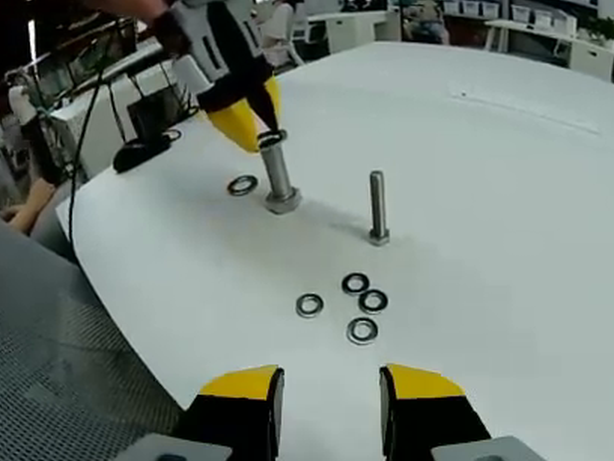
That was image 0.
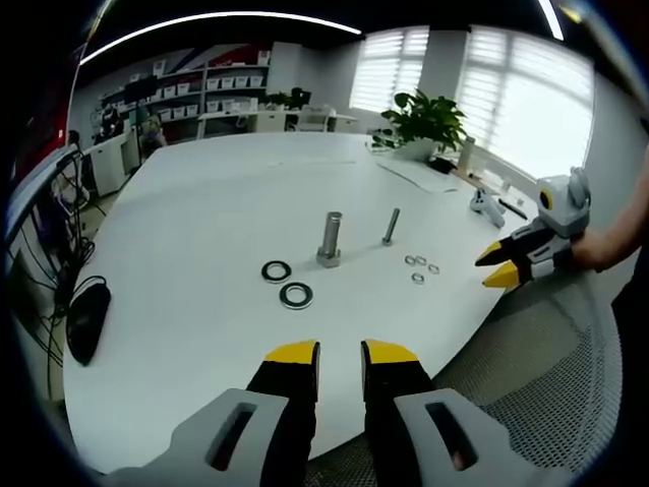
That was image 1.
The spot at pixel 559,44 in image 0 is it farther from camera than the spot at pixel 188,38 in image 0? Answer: yes
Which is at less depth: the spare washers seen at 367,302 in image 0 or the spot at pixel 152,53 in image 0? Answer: the spare washers seen at 367,302 in image 0
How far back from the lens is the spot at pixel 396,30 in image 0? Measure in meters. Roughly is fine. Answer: 3.36 metres
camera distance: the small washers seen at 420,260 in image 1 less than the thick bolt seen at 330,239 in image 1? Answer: no
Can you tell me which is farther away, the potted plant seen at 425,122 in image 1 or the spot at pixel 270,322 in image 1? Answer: the potted plant seen at 425,122 in image 1
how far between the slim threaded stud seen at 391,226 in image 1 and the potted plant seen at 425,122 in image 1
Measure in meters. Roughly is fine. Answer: 0.81 metres
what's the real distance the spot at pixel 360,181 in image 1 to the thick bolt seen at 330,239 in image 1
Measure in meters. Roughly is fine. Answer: 0.33 metres
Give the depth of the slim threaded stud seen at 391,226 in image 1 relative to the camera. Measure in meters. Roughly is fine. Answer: 0.31 metres
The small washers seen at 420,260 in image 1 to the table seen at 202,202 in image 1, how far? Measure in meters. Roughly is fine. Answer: 0.40 metres
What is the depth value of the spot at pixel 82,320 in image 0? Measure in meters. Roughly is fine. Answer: 0.23 metres
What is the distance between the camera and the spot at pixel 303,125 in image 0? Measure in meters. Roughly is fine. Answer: 0.46 metres
